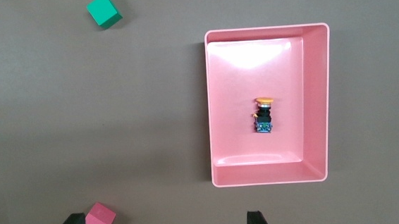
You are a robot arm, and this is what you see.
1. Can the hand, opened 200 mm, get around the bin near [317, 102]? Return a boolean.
false
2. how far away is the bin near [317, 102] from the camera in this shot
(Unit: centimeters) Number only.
58.6
